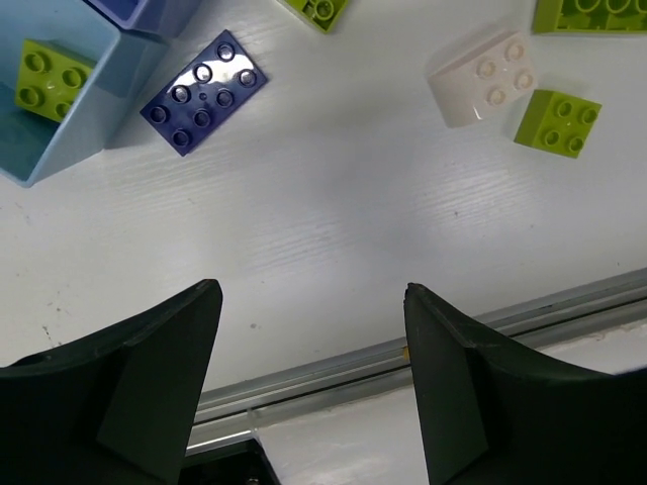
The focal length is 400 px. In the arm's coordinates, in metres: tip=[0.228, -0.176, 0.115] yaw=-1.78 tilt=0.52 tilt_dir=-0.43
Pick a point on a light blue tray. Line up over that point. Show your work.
Light blue tray: at (97, 111)
Where the gripper would land: (294, 210)
Offset right in the picture ~ -0.085 m
Offset up in the picture ~ 0.062 m
Picture right, in the arm's axes = (cos(yaw), sin(yaw)) = (cos(-1.78), sin(-1.78)) = (-0.208, -0.978)
Picture up, in the arm's axes = (-sin(yaw), cos(yaw)) = (0.978, -0.208)
Move = offset right * picture right + offset up * picture up = -0.085 * (-0.208, -0.978) + 0.062 * (0.978, -0.208) = (0.078, 0.070) m
Target = tip + move = (0.228, -0.176) + (0.078, 0.070) = (0.306, -0.106) m
Distance to move = sqrt(0.078**2 + 0.070**2) = 0.105 m
Lined up before the move (within 0.02 m)? 0.105 >= 0.02, so no
